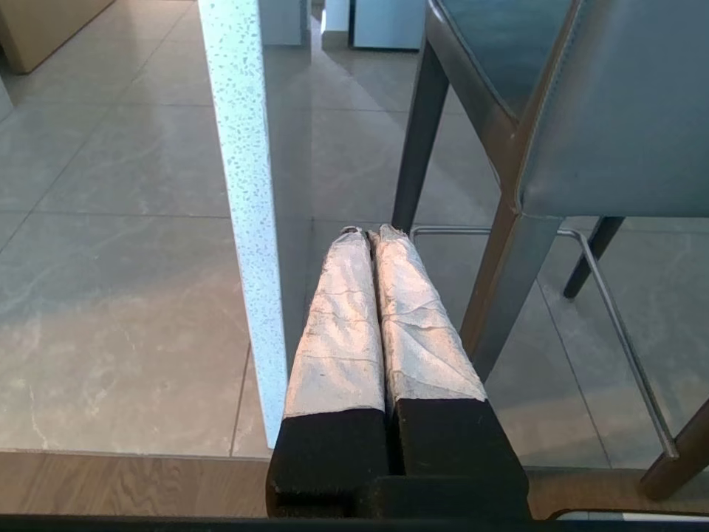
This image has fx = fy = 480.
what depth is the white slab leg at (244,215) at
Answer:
43.0cm from the camera.
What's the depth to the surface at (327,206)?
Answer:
I'd estimate 125.4cm.
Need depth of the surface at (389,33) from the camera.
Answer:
Close to 196.8cm.
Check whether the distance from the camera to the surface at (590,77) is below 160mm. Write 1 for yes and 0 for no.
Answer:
0
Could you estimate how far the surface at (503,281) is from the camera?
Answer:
Maybe 41.9cm.
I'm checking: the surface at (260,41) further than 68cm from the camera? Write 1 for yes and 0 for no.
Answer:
0
